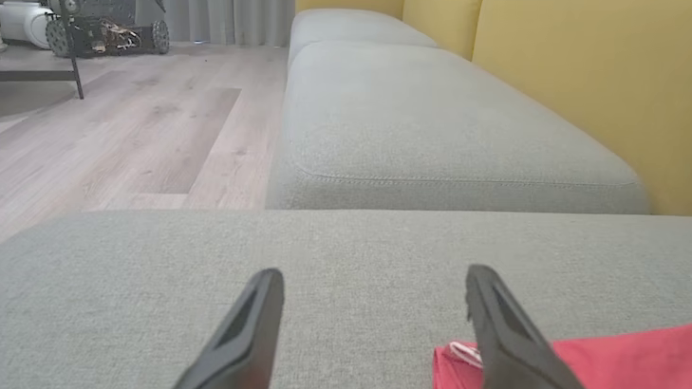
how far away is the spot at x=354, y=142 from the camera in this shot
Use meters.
0.675 meters
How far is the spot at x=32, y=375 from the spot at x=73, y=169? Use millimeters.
1330 millimeters
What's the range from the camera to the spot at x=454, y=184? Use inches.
24.7 inches
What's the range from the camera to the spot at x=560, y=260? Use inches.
14.1 inches
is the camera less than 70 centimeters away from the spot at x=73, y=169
No
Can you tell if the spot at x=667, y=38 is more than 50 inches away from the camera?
No
